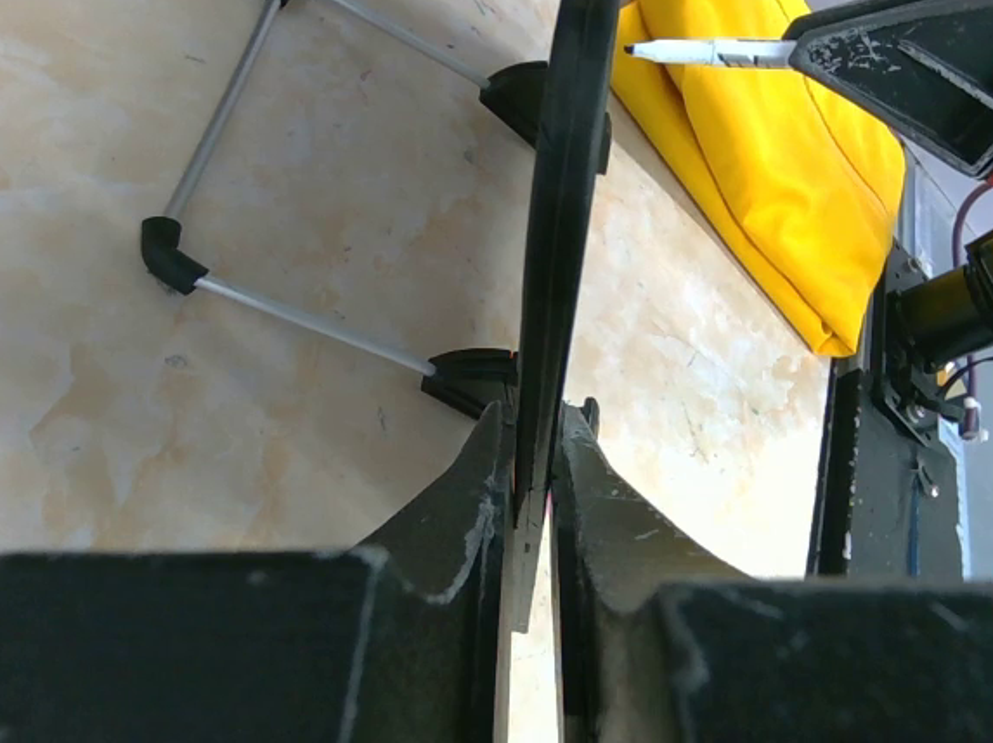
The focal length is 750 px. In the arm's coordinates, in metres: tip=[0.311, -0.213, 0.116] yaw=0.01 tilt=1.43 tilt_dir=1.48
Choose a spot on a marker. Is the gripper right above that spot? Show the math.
Marker: pixel (761, 54)
Spot straight below the gripper: (326, 540)
Error right in the picture ≈ 0.096 m
Error up in the picture ≈ 0.166 m
Picture right, in the arm's axes = (cos(yaw), sin(yaw)) = (cos(0.01), sin(0.01)) = (1.000, 0.010)
Picture up, in the arm's axes = (-sin(yaw), cos(yaw)) = (-0.010, 1.000)
Move = error right × picture right + error up × picture up = 0.096 × (1.000, 0.010) + 0.166 × (-0.010, 1.000) = (0.094, 0.167) m
New position = tip + move = (0.311, -0.213) + (0.094, 0.167) = (0.405, -0.046) m
Distance to move = √(0.094² + 0.167²) = 0.192 m
Lined up (within 0.02 m)? 0.192 ≥ 0.02, so no
